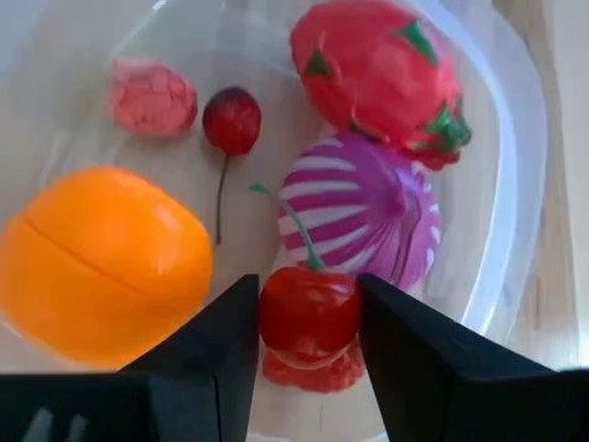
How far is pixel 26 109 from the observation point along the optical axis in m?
0.13

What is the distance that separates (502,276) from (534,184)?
0.171ft

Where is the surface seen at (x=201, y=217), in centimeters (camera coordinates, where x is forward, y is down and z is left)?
(14.8, -0.1, 3.5)

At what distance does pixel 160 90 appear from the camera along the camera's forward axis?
0.13 metres

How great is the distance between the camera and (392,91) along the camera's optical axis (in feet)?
0.42

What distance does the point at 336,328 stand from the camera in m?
0.09

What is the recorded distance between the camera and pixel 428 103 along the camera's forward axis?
0.431 ft

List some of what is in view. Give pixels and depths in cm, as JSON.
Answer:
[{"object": "red-pink fruit", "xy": [373, 62], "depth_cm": 12.8}, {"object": "cherry", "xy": [231, 119], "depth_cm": 13.7}, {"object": "small red fruit", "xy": [307, 311], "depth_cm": 9.2}]

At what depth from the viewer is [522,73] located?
0.706ft

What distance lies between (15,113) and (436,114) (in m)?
0.14

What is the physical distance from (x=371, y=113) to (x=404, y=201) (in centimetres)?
3.2

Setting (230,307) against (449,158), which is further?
(449,158)

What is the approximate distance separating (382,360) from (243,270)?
7.4 cm

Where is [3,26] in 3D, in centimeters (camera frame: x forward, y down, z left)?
(13.6, -6.9, 10.4)

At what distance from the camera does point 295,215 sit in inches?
4.76

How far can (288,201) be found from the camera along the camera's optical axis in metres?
0.12

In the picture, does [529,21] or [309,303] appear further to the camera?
[529,21]

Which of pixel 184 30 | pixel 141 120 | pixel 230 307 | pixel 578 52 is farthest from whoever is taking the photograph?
pixel 578 52
